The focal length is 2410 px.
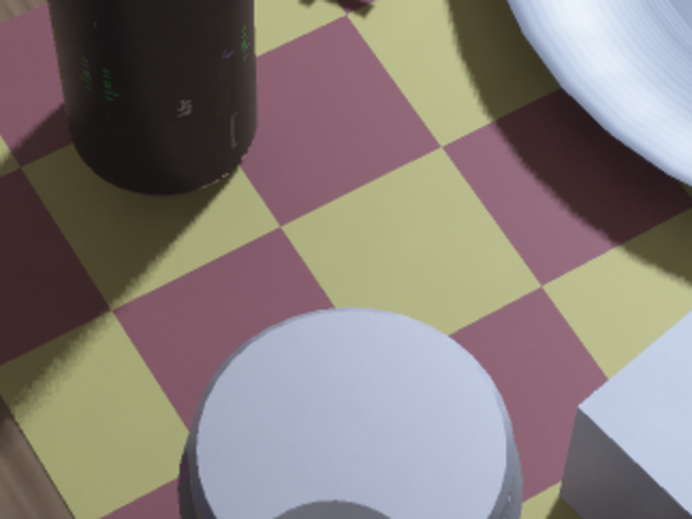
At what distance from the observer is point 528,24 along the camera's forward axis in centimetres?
69.4

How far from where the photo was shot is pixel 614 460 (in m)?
0.59

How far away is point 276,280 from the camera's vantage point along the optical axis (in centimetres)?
66.9

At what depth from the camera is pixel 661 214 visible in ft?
2.24

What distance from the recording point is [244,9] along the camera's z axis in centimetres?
63.0
